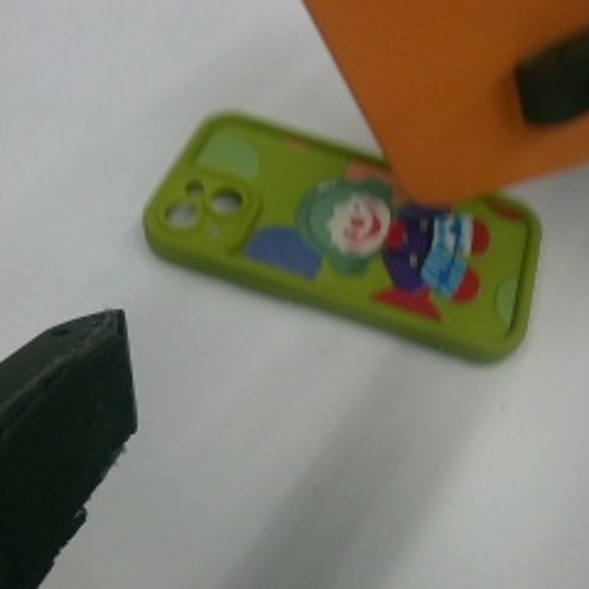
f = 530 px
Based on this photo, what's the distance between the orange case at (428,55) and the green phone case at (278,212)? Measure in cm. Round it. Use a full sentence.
The distance separating the orange case at (428,55) and the green phone case at (278,212) is roughly 9 centimeters.

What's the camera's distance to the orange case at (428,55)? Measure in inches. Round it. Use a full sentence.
The camera is separated from the orange case at (428,55) by 6 inches.

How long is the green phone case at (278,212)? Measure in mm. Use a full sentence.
Taking its longest dimension, the green phone case at (278,212) measures about 148 millimeters.

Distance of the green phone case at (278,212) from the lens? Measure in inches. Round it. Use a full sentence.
The distance between the lens and the green phone case at (278,212) is 8 inches.

